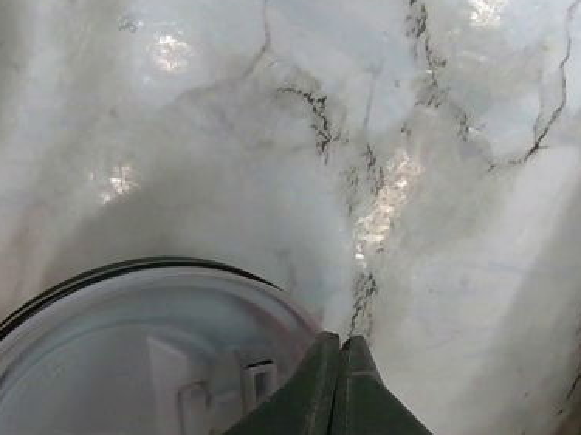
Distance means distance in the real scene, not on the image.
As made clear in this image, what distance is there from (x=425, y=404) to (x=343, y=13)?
116 millimetres

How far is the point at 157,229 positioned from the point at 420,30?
3.30 inches

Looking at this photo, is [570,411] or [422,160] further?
[570,411]

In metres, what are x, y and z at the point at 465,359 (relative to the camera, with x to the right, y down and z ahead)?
(0.054, 0.044, 0.180)

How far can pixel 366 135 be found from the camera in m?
0.16

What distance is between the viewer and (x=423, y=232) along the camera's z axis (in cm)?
16.7

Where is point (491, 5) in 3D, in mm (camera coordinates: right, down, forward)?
(50, -53, 151)

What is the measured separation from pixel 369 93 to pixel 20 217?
9.2 cm

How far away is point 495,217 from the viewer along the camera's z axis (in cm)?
16.7

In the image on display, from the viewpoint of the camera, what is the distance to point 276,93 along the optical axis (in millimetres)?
155

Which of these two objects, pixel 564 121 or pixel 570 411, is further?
pixel 570 411

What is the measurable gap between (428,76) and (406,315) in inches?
2.65

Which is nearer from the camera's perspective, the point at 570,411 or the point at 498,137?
the point at 498,137

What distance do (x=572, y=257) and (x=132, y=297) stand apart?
0.414ft

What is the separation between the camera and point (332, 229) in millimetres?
166

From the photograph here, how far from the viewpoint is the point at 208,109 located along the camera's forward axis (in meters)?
0.15

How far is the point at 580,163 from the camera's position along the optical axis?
164 millimetres

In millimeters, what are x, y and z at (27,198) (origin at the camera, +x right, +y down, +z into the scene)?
(-64, -4, 159)

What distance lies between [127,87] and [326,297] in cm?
7.4

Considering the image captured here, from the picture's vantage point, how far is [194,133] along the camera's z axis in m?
0.16

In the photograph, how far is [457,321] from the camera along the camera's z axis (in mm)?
176
